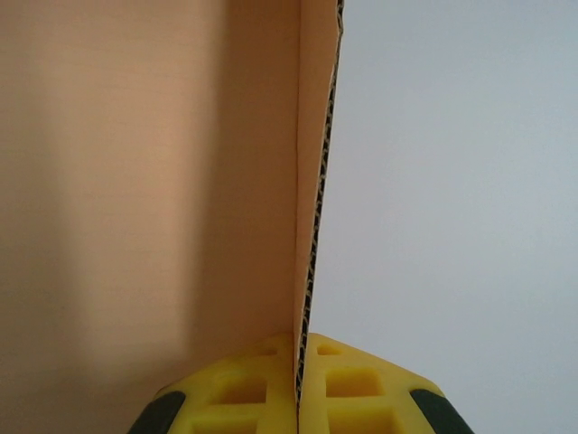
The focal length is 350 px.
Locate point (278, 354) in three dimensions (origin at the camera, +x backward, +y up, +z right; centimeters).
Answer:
(-7.8, -3.1, -0.3)

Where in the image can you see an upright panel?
[136,181]

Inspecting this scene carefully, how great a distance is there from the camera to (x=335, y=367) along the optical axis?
0.238 ft

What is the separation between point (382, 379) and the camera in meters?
0.068

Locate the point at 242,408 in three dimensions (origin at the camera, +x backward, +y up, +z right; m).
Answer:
(-0.060, -0.033, -0.008)

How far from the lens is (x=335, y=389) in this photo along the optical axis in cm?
7.2

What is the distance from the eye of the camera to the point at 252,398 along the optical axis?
7.0 centimetres

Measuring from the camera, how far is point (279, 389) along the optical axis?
0.065 m

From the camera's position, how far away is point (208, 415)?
5.8 cm

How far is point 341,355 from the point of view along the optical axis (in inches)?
3.02

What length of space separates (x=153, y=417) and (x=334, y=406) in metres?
0.030

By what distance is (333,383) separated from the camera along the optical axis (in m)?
0.072
